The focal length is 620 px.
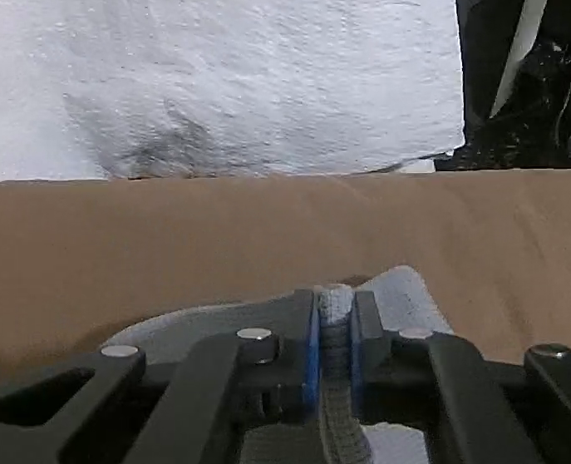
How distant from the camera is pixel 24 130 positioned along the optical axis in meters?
0.424

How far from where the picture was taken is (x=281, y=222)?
1.112 ft

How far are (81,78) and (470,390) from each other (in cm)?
39.6

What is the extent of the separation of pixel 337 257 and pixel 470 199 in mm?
90

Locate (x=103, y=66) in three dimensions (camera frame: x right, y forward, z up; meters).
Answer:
(-0.129, 0.417, 0.114)

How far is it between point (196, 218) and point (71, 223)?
70mm

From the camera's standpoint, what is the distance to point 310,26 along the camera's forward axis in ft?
1.376

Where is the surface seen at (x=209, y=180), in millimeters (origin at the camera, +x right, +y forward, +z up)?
(-43, 358, 29)

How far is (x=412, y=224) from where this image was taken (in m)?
0.341

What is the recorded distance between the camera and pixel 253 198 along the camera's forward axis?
348 mm

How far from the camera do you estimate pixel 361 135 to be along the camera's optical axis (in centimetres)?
47.3

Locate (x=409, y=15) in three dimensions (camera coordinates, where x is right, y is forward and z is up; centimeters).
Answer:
(8.8, 42.7, 15.5)

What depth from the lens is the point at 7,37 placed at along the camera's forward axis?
1.254 feet

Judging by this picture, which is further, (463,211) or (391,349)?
(463,211)

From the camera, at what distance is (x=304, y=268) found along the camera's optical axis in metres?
0.323

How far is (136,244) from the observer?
330 mm

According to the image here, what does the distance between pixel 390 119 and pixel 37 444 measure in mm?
431

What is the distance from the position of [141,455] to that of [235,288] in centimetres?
24.4

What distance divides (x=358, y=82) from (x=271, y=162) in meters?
0.088
